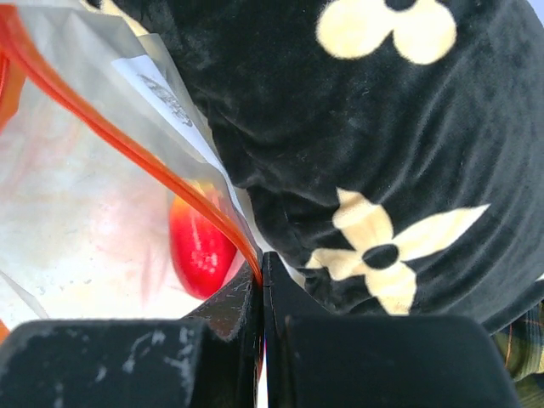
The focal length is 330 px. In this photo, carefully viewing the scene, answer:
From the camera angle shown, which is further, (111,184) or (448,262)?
(111,184)

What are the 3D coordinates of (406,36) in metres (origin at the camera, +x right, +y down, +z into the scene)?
(0.089, -0.113, 0.219)

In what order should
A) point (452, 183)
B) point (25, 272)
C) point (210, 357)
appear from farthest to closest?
1. point (25, 272)
2. point (452, 183)
3. point (210, 357)

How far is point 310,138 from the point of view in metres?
0.259

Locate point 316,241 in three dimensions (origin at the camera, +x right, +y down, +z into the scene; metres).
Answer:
(0.043, 0.033, 0.318)

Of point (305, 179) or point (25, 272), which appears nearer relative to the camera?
point (305, 179)

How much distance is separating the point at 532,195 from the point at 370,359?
32.6 cm

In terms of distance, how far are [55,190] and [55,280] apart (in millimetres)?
89

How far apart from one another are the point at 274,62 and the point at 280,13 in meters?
0.031

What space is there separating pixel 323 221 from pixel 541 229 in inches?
7.72

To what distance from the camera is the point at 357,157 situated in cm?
25.2

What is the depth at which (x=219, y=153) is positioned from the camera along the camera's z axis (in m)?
0.336

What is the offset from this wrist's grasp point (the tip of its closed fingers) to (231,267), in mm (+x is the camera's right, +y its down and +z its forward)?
(-22, 18, 63)

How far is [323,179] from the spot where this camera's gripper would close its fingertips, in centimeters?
13.8

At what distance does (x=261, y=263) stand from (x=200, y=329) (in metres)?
0.087

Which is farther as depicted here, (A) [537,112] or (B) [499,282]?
(B) [499,282]

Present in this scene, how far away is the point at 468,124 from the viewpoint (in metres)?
0.242

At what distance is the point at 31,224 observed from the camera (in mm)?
321

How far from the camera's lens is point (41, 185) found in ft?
1.061

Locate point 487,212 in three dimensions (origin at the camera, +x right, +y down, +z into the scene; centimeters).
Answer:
(17.8, 0.5, 27.3)

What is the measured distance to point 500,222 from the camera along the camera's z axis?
278 millimetres

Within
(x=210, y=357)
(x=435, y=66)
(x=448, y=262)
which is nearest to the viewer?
(x=210, y=357)

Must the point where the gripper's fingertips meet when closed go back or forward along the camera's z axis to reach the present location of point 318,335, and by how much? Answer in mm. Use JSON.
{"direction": "back", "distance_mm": 116}

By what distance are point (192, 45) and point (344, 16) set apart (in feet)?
0.389

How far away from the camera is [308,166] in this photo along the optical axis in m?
0.270

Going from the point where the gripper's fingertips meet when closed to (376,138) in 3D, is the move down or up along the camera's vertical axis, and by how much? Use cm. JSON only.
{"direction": "up", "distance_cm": 7.0}

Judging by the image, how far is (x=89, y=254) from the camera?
1.113 feet
